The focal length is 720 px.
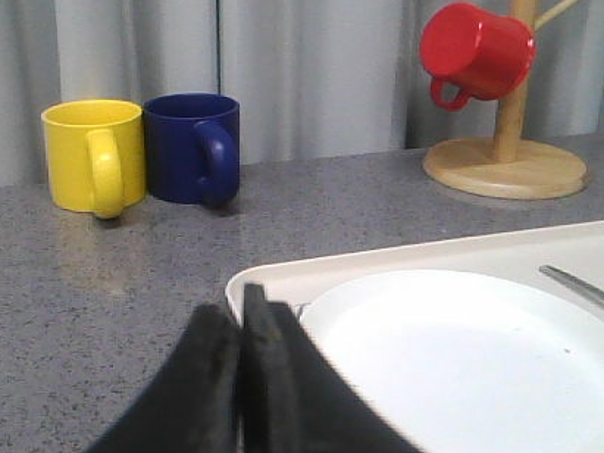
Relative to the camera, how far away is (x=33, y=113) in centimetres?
67.7

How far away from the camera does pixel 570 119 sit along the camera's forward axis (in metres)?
0.844

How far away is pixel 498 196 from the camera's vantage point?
66.7cm

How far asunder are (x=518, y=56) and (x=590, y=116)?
0.872 feet

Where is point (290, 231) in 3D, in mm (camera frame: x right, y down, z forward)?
(-10, 4, 592)

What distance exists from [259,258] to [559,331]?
0.212m

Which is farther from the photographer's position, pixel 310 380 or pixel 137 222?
pixel 137 222

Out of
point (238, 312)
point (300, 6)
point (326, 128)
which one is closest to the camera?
point (238, 312)

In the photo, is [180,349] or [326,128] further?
[326,128]

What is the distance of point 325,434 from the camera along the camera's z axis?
78 mm

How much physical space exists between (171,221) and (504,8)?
416 millimetres

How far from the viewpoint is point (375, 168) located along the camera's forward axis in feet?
2.396

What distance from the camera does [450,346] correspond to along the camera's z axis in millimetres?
446

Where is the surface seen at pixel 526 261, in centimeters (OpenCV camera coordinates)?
(16.3, 2.5, 54.9)

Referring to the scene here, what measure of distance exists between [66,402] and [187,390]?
33.1 cm

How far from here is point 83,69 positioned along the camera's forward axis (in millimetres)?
656

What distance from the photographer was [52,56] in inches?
25.97

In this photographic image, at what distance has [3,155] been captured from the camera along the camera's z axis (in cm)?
66.5

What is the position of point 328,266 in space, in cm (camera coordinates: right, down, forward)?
(1.9, 2.9, 52.3)

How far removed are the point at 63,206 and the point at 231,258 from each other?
180 mm

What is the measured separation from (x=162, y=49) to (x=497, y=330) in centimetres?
40.8

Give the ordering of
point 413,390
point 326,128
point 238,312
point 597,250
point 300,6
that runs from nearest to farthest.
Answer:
point 413,390 → point 238,312 → point 597,250 → point 300,6 → point 326,128
